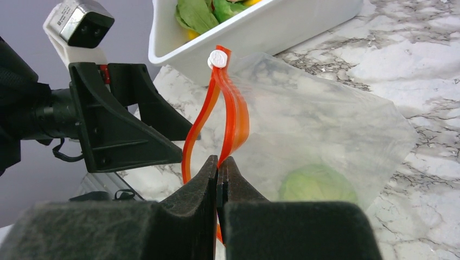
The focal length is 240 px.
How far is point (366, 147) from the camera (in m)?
0.349
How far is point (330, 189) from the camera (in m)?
0.351
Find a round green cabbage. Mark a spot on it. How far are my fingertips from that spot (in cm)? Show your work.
Where the fingertips would meet: pixel (220, 160), depth ≈ 14.9 cm
Round green cabbage: pixel (315, 183), depth ≈ 36.4 cm
Ahead = object depth - fingertip depth = 36.4 - 14.9 = 21.5 cm
Right of the fingertips ≈ 13.7 cm
Down from the fingertips ≈ 6.3 cm
Total distance = √(ahead² + right² + down²) = √(21.5² + 13.7² + 6.3²) = 26.3 cm
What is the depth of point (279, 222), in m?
0.032
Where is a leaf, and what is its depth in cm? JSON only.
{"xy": [195, 13], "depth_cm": 50.9}
